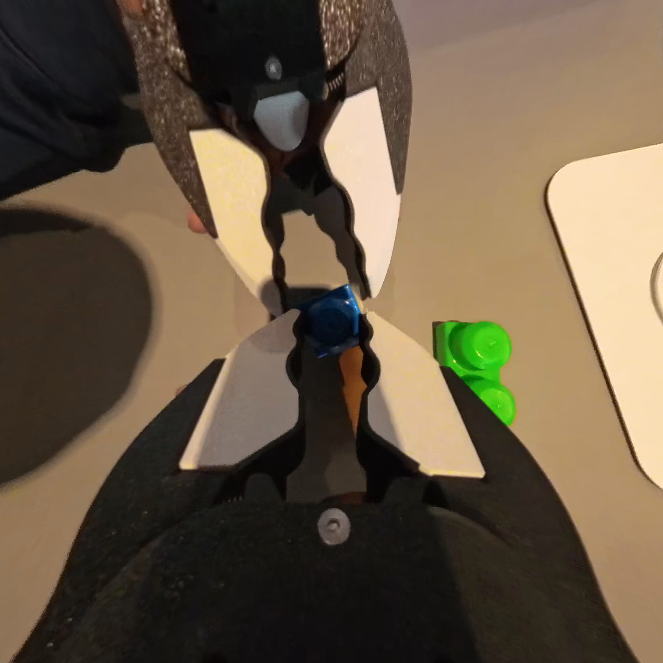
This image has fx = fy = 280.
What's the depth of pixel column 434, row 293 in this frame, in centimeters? The camera is separated from pixel column 434, row 293 by 19.2 centimeters.
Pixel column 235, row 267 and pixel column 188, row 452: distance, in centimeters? The distance of pixel column 235, row 267 from pixel column 188, row 452 is about 9.5 centimeters.
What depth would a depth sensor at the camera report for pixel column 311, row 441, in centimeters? Pixel column 311, row 441 has a depth from the camera of 18.0 centimeters.
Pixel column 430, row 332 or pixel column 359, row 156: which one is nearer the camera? When pixel column 430, row 332 and pixel column 359, row 156 are compared by distance to the camera, the closer is pixel column 359, row 156.
